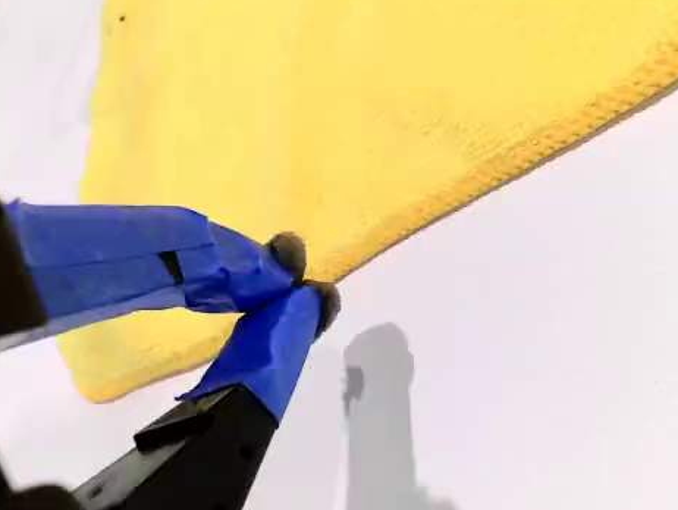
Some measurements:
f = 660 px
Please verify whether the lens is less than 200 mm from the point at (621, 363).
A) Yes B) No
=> A) Yes
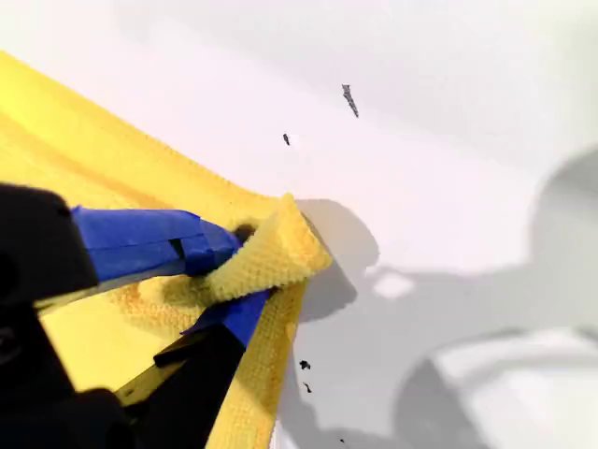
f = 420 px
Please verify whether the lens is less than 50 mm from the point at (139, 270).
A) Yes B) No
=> B) No
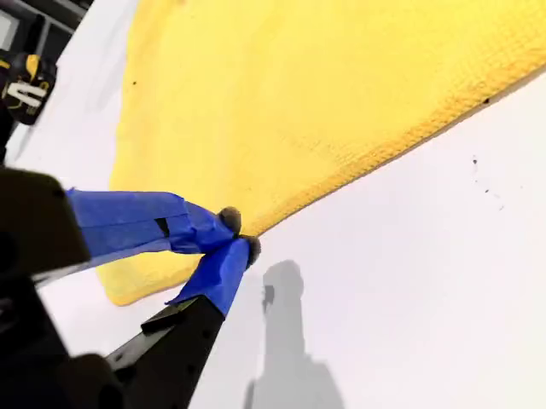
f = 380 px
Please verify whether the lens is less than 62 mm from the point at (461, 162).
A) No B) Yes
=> A) No
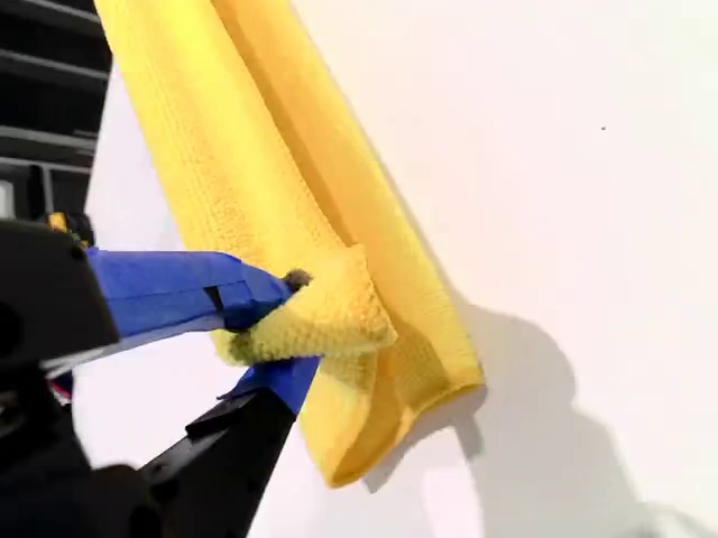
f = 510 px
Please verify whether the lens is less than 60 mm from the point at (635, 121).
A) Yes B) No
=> B) No
